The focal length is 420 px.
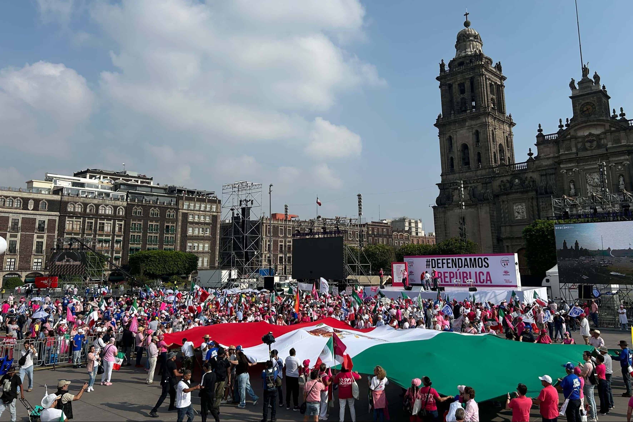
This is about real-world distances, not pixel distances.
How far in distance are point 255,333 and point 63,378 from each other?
657cm

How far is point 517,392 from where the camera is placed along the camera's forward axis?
339 inches

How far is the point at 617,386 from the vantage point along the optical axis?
41.2 ft

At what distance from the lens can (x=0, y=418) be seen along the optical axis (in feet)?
34.0

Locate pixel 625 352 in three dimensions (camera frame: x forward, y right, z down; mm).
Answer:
(11273, 8330, 3832)

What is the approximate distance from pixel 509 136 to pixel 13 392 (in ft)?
268

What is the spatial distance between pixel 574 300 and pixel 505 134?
5314cm

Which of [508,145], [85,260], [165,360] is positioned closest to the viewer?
[165,360]

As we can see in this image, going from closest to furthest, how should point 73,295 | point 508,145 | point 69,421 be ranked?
point 69,421 → point 73,295 → point 508,145

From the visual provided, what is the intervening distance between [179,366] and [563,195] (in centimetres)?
5270

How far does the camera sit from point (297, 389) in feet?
36.9

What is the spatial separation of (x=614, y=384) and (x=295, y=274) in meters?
36.3

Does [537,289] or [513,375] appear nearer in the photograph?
[513,375]

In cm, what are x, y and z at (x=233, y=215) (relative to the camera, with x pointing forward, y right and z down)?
(5916, -1172, 59)

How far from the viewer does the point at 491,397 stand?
8.91m

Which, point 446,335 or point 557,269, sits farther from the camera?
point 557,269

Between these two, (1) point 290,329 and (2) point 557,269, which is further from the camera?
(2) point 557,269

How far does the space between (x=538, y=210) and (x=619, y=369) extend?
181 feet

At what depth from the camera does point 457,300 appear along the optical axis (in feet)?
92.0

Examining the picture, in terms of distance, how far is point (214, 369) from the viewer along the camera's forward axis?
10.4 metres

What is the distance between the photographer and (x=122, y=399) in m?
11.8

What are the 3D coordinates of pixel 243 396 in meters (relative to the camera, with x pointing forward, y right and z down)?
(11.50, -2.00, 5.10)

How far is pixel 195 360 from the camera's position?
14.0 meters
